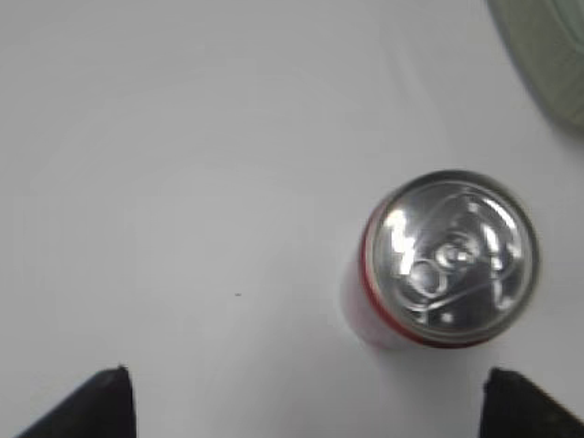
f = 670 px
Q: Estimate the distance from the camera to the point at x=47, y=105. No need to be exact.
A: approximately 360mm
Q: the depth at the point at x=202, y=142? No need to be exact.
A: approximately 354mm
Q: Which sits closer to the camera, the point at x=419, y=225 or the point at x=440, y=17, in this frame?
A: the point at x=419, y=225
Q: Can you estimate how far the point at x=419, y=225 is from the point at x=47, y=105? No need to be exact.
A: approximately 241mm
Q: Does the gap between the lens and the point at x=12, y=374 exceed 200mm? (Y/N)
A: Y
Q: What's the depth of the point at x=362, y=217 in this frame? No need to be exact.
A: approximately 346mm
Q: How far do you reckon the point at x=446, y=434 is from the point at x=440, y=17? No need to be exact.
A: approximately 221mm
